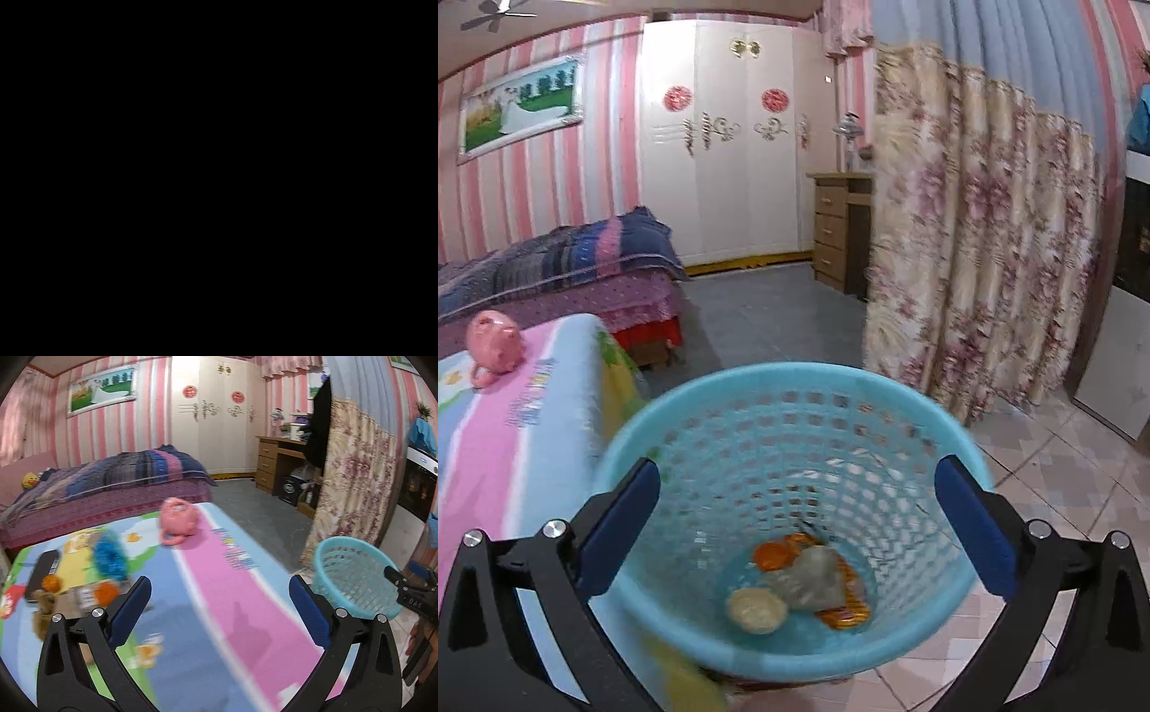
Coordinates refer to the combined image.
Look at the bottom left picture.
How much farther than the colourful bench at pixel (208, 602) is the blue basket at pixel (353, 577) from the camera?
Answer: About 124 millimetres.
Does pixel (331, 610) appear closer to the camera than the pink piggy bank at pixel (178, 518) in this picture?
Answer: Yes
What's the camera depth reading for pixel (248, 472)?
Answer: That's 2745 millimetres.
